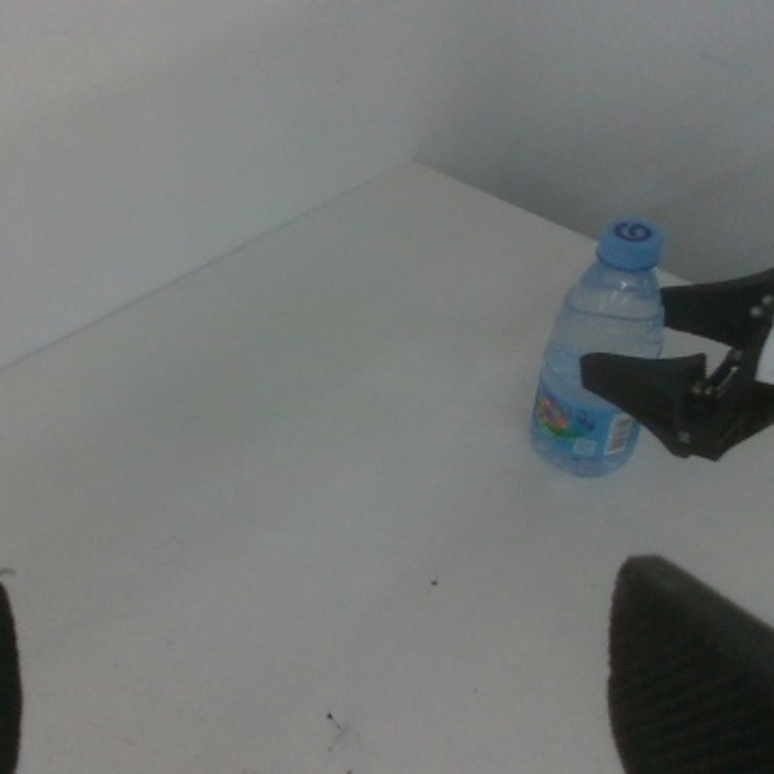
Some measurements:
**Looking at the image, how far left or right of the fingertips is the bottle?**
Something like 17.2 cm right.

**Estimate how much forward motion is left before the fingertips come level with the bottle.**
40.2 cm from the fingertips.

